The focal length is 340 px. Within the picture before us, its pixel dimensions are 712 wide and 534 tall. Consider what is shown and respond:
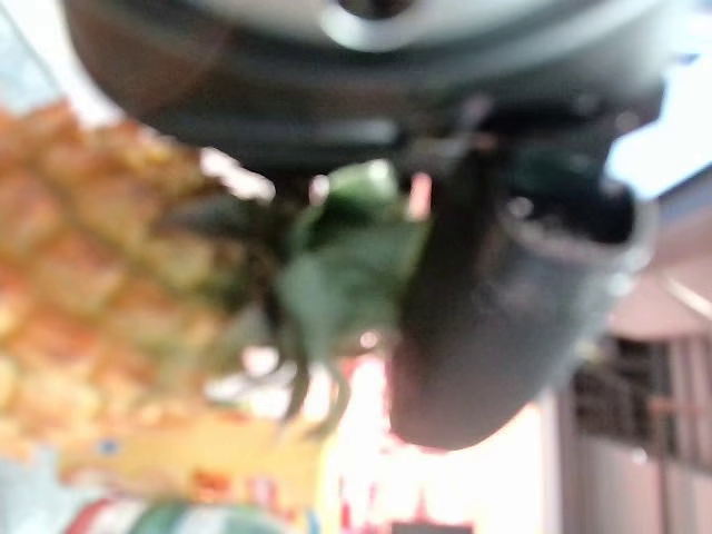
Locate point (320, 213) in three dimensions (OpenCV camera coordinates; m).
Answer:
(-0.013, -0.017, 0.084)

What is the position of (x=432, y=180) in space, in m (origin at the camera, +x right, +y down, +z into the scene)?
(0.012, -0.020, 0.067)

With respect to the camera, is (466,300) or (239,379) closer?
(466,300)

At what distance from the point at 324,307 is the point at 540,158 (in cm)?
5.4

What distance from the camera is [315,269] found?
0.081 meters

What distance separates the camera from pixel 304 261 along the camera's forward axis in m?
0.081

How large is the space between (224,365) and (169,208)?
0.129ft

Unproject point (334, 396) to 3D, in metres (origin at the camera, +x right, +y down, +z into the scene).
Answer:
(-0.010, 0.030, 0.089)

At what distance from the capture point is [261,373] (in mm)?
83

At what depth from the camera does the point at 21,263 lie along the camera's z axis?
0.068 metres

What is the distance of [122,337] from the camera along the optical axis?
0.078 meters

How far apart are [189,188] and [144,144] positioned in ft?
0.042

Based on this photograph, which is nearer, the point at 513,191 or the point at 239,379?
the point at 513,191

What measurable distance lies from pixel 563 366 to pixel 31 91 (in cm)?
29.8

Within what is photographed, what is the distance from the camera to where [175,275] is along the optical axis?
0.080 meters

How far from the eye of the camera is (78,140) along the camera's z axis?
0.234ft

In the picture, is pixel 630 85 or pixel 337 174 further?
pixel 337 174

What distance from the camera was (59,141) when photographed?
2.76 inches

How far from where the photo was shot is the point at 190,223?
0.081 metres

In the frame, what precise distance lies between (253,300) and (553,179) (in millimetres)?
70

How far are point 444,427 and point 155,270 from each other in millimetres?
74
